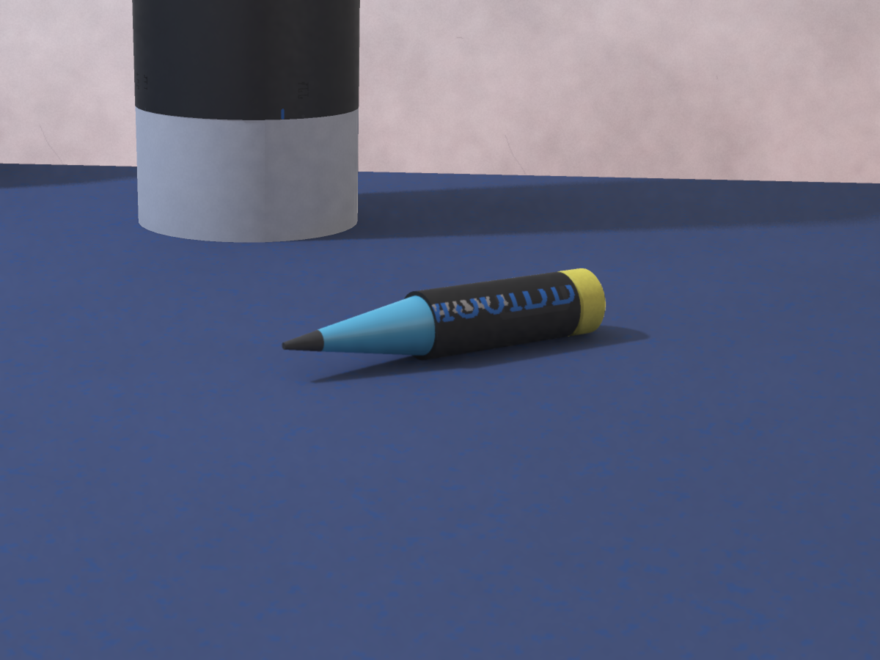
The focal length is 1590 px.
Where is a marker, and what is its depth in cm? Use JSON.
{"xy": [469, 317], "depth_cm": 38.8}
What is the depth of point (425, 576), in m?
0.27
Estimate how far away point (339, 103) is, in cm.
52.6
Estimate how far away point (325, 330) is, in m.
0.37
